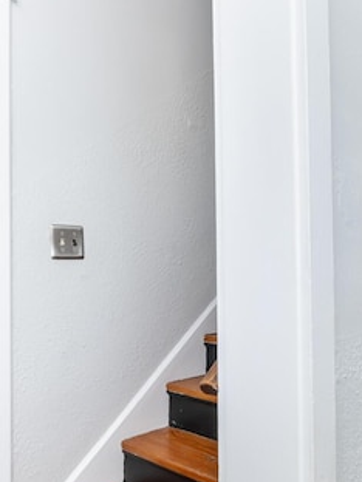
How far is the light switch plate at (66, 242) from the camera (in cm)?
145.1
